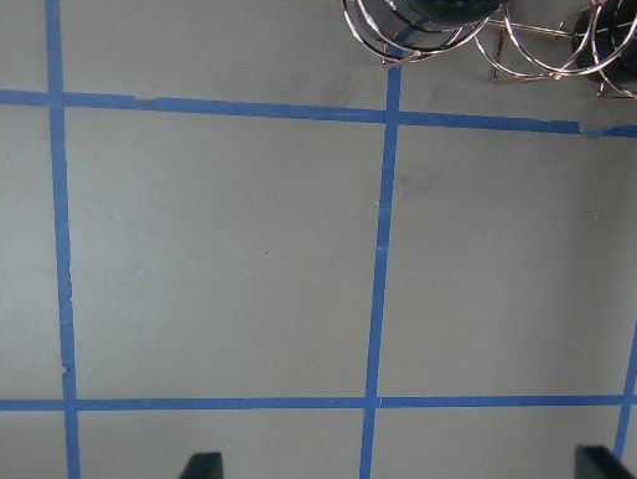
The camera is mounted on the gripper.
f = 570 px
From the look of it, the spot at column 589, row 228 is 0.463 meters from the camera.
The spot at column 177, row 214 appears at a camera distance of 0.442 meters.
The camera is separated from the spot at column 274, row 256 by 0.454 meters.
Along the optical axis, the spot at column 466, row 448 lies beyond the spot at column 332, row 11 by 0.084 meters.
The distance between the lens and the spot at column 4, row 109 is 0.420 meters.
